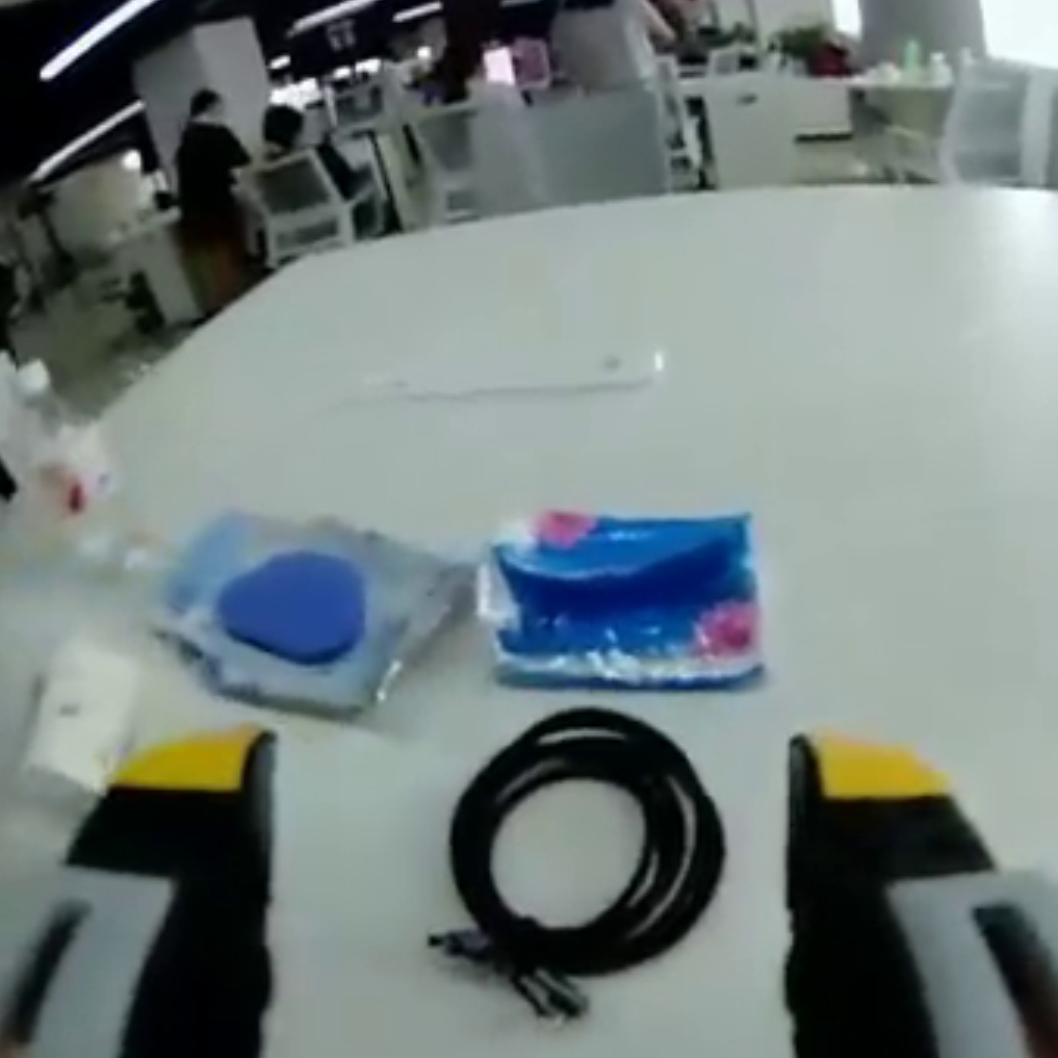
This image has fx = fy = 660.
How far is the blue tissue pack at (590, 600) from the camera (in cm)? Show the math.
Physical size ~ 13.6 cm
Endpoints: (479, 600), (756, 600)
Apparent size = 756 - 479 = 277 px
Depth = focal length * physical size / apparent size = 660 * 13.6 / 277 = 32.4 cm
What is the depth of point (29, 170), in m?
4.176
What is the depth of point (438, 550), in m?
0.396
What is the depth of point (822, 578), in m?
0.305
